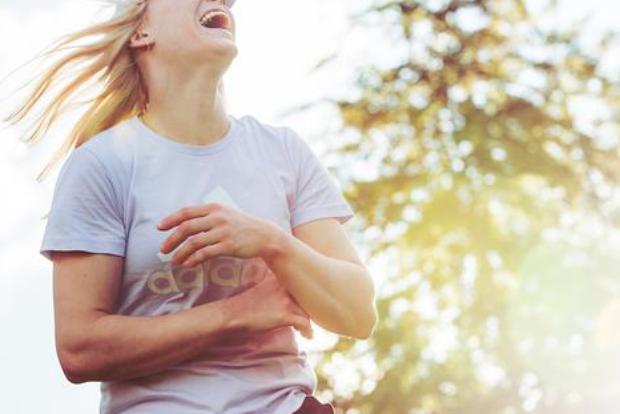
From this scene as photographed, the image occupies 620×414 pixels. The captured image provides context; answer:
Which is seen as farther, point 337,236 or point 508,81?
point 508,81

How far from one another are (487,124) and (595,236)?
421 centimetres

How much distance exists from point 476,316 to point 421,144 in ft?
8.94

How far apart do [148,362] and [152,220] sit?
0.35 meters

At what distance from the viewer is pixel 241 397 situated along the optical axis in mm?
2203

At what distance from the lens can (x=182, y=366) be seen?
221 centimetres

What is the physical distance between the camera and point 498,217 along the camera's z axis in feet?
37.3

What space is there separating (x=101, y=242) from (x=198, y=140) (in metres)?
0.41

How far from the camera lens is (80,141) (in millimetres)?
2787

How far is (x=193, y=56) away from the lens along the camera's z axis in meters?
2.54

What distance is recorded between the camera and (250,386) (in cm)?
222

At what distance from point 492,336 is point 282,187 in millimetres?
10883

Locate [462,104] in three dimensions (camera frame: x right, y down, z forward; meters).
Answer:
(1.73, -1.16, 10.52)

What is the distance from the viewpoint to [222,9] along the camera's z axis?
2676 mm

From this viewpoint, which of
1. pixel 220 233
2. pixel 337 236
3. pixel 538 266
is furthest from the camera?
pixel 538 266

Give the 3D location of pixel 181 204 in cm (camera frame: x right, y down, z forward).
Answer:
(-31, -1, 230)

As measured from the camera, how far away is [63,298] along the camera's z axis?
2.19 metres

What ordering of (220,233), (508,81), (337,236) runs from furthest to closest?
(508,81)
(337,236)
(220,233)

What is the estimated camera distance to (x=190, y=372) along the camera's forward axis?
2207 millimetres

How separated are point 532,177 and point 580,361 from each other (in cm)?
528

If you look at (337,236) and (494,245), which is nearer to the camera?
(337,236)

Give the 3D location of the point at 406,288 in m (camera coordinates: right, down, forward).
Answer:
(1.26, 1.06, 12.24)

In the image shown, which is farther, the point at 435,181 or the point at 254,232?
the point at 435,181
